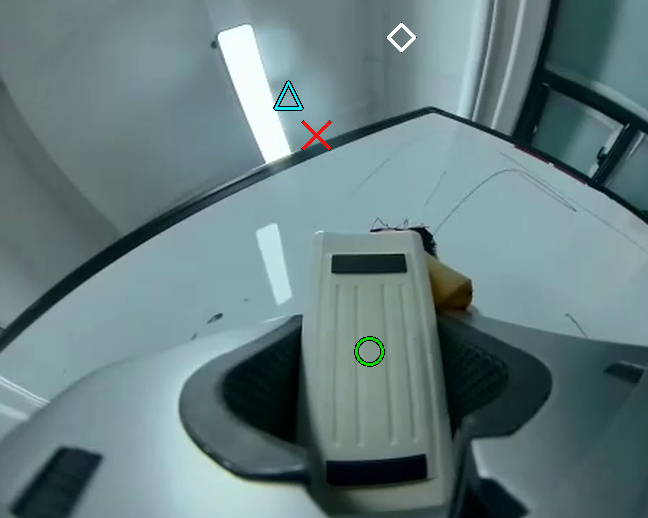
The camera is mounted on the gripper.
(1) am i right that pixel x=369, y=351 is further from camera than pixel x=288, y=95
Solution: no
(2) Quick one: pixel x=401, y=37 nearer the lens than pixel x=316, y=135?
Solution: yes
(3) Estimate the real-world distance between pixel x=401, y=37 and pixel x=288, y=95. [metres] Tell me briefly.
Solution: Roughly 1.06 metres.
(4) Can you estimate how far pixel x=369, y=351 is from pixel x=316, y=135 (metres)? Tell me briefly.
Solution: It's about 2.16 metres.
